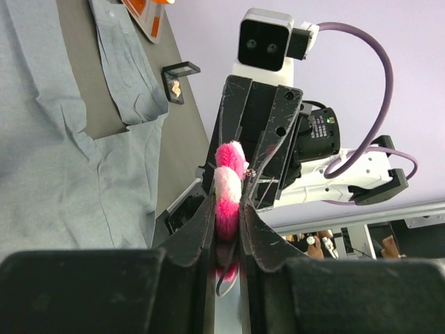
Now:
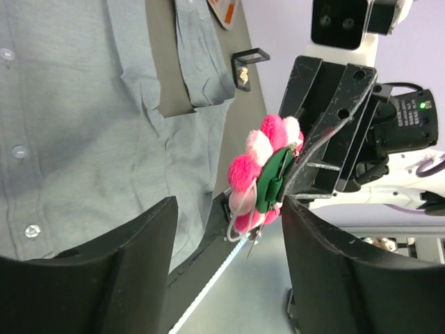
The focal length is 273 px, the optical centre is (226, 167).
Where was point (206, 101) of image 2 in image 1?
[139, 118]
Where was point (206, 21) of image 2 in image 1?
[131, 36]
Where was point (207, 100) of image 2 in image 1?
[140, 117]
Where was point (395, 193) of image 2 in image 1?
[327, 190]
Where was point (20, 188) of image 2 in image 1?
out of view
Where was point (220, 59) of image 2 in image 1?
[149, 74]
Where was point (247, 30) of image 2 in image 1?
[175, 43]
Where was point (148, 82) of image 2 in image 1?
[71, 103]
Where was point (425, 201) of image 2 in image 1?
[352, 193]
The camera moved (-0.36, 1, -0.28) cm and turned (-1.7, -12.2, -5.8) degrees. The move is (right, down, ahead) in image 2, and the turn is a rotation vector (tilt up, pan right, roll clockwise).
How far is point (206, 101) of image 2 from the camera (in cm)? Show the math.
Match in image 1: (139, 118)
Lens distortion: small
Without the rotation = (139, 118) rotated by (1.7, 12.2, 5.8) degrees = (205, 106)
Parallax in y = 106 - 101 = 5 px, too small to triangulate
Depth ~ 51.3 cm
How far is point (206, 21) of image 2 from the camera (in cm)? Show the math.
Match in image 1: (131, 36)
Lens distortion: small
Without the rotation = (131, 36) rotated by (1.7, 12.2, 5.8) degrees = (205, 26)
Parallax in y = 26 - 21 = 5 px, too small to triangulate
Depth ~ 52.7 cm
